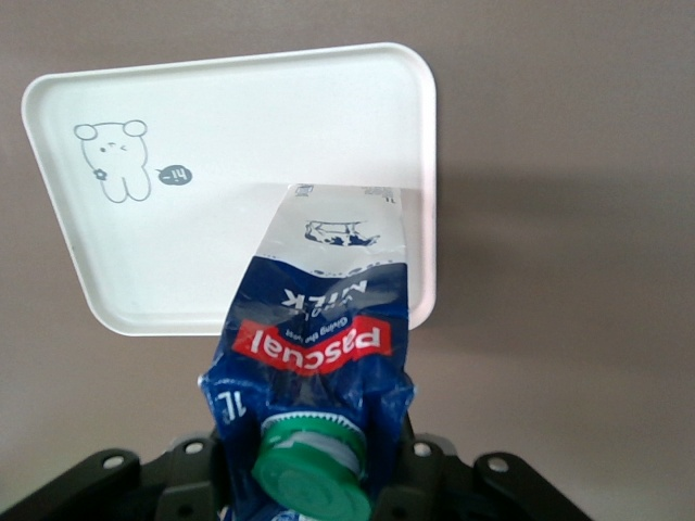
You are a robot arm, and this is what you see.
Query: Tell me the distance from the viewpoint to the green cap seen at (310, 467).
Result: 10 centimetres, roughly.
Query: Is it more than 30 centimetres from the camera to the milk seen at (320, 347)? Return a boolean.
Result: false
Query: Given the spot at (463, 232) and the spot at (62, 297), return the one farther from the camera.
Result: Looks like the spot at (62, 297).
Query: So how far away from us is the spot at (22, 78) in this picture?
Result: It's 32 centimetres away.
